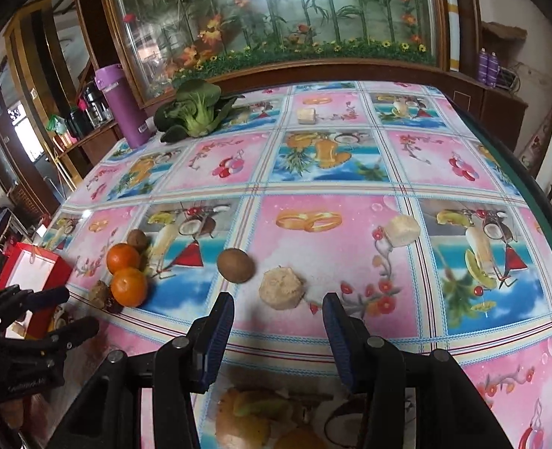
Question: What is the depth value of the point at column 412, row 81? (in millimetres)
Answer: roughly 875 mm

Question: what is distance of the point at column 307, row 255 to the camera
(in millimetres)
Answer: roughly 168 mm

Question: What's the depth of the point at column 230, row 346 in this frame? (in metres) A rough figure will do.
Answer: roughly 0.13 m

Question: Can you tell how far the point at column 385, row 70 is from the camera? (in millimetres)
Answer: roughly 877 mm

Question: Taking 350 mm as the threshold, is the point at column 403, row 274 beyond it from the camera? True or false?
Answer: false

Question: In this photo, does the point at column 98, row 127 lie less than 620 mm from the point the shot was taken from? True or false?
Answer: false

